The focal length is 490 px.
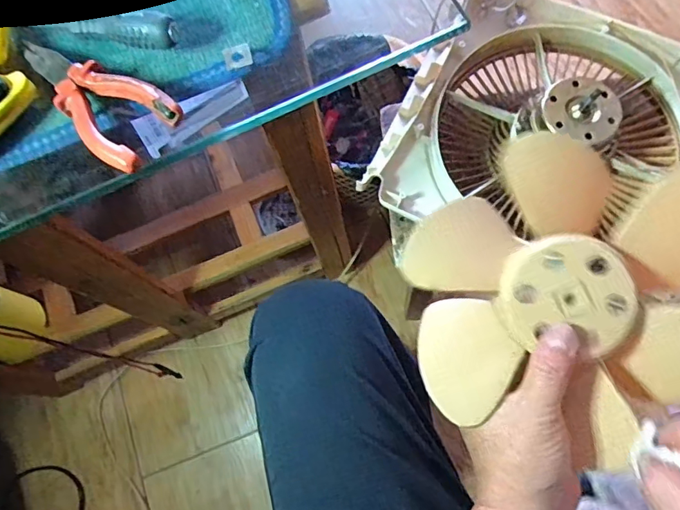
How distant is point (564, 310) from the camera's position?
13.78 inches

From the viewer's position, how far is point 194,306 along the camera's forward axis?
0.837 m

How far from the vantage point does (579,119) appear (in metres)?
0.511

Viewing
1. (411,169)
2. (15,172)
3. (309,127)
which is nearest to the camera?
(15,172)

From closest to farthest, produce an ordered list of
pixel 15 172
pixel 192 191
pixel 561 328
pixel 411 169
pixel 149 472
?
1. pixel 15 172
2. pixel 561 328
3. pixel 411 169
4. pixel 149 472
5. pixel 192 191

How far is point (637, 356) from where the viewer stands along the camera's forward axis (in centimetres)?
37.7

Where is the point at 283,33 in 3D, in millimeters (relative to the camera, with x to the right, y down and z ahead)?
(-39, -150, 332)

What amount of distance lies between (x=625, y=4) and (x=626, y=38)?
675 mm

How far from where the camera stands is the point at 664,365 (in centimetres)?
37.1

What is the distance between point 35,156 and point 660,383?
46.1 cm

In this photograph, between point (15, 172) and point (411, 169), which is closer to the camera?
point (15, 172)

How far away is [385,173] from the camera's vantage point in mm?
547

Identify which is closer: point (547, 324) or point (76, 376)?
point (547, 324)

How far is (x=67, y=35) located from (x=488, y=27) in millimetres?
475

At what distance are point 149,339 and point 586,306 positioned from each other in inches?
30.32

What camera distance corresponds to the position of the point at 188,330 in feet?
2.968

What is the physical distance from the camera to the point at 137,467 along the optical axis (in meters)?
0.892

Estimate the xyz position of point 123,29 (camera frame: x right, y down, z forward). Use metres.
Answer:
(-0.137, -0.143, 0.309)

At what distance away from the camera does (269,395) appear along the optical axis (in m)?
0.400

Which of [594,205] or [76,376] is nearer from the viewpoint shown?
[594,205]

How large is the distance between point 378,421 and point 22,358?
2.181ft

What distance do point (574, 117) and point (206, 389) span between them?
75.6cm

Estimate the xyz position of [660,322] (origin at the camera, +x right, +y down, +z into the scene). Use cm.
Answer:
(23.9, 5.1, 37.8)
